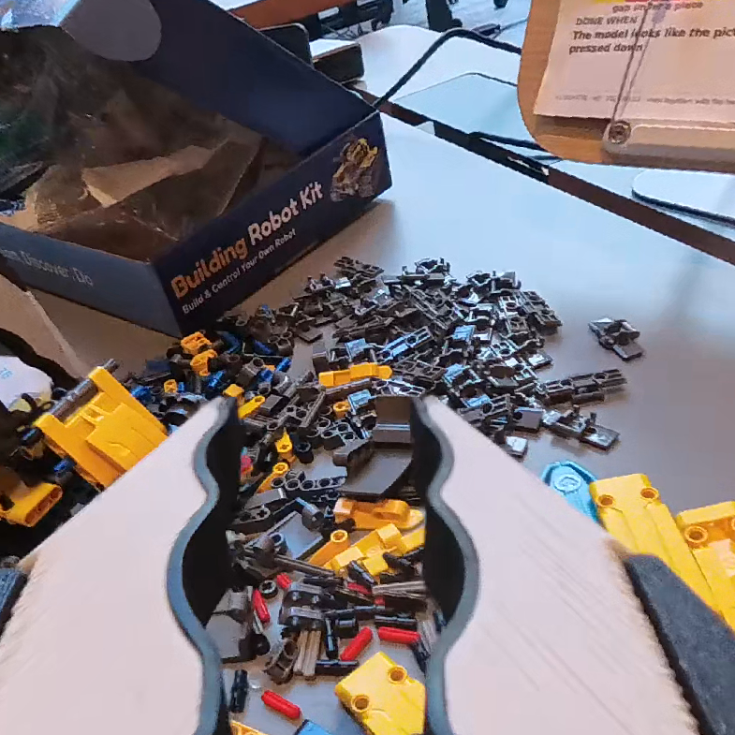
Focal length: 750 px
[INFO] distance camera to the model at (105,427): 30 centimeters.
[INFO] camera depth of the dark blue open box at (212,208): 51 centimeters.
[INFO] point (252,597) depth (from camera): 29 centimeters.
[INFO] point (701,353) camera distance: 39 centimeters.
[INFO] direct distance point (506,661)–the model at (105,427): 25 centimeters.
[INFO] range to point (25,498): 32 centimeters.
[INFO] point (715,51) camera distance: 42 centimeters.
